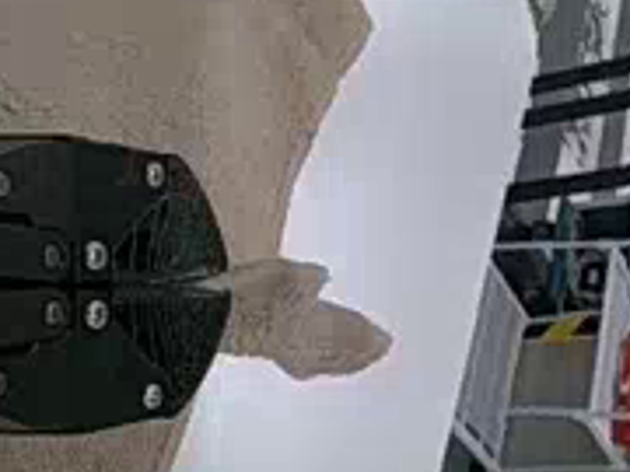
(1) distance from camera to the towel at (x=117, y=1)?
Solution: 33.5 cm, roughly.
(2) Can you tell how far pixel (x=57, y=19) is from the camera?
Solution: That's 31.3 cm.
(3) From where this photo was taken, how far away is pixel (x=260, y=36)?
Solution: 40.1 cm or so.
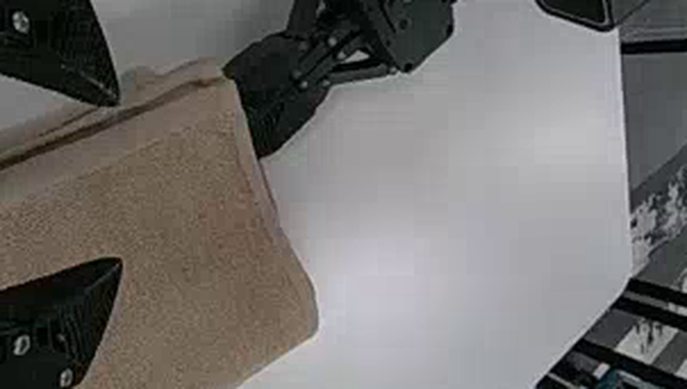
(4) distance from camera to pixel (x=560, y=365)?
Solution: 238.3 cm, roughly.
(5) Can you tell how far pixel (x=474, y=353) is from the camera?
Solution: That's 53.1 cm.
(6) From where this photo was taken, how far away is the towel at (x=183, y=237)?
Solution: 27.1 cm or so.
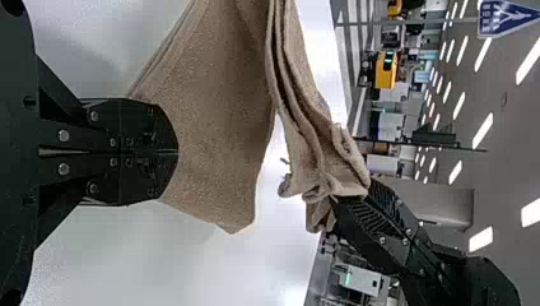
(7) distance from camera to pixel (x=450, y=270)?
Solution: 23.5 cm, roughly.
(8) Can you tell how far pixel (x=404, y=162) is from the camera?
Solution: That's 713.1 cm.
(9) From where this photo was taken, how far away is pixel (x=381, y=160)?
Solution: 662.5 cm or so.
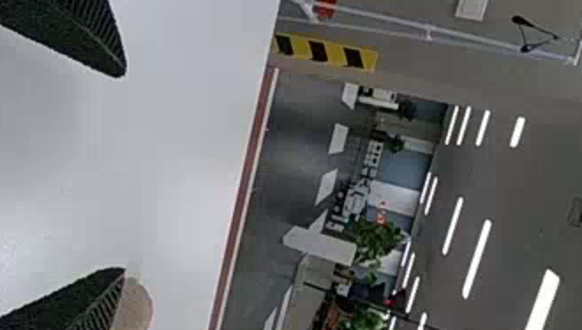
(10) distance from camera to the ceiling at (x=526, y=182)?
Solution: 487.1 cm, roughly.
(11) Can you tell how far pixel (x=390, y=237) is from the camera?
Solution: That's 917.4 cm.
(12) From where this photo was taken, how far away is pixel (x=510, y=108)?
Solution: 217.0 cm or so.
